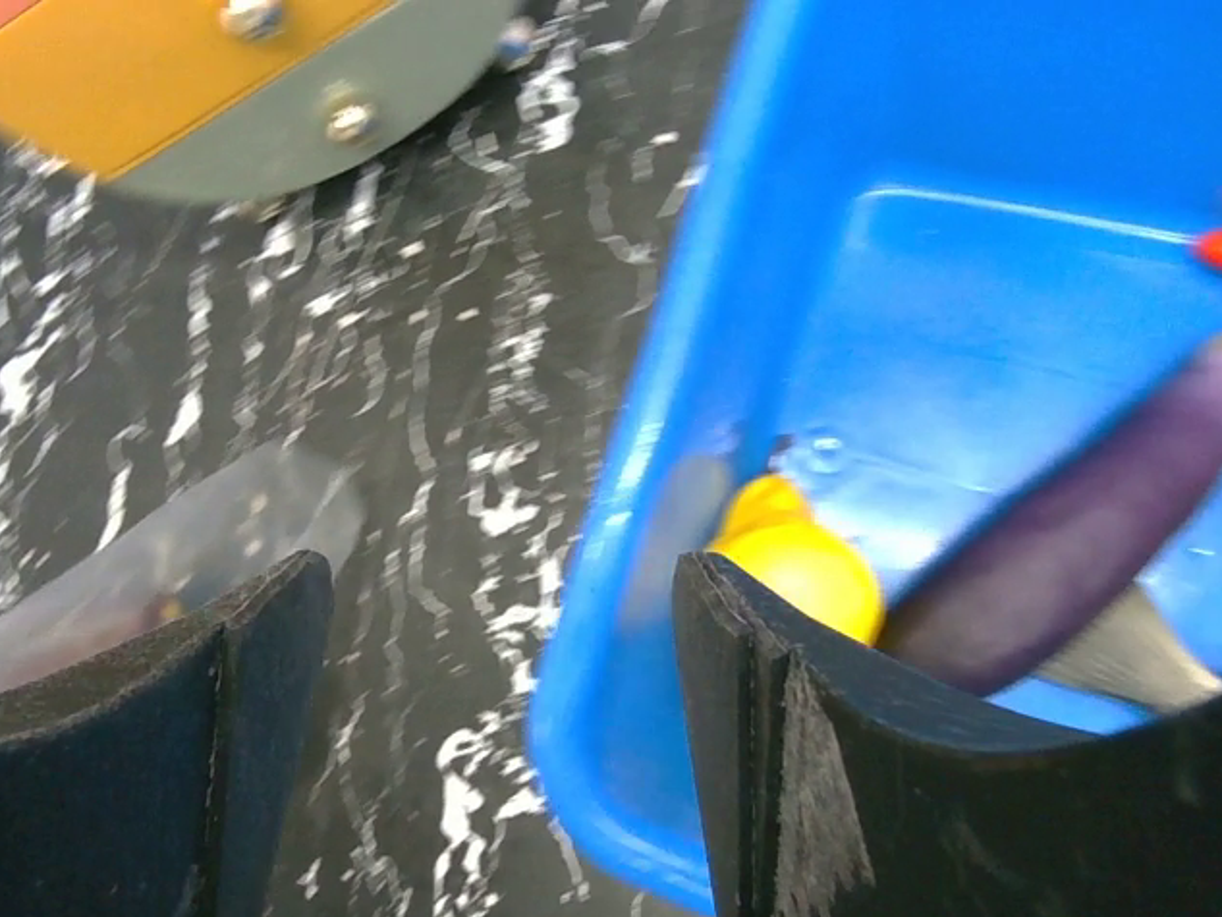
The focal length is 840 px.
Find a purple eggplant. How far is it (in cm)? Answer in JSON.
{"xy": [1024, 583], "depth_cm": 28.5}
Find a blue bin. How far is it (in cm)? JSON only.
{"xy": [939, 290], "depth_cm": 34.7}
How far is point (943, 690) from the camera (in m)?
0.086
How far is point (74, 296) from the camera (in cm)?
48.5
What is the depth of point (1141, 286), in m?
0.326
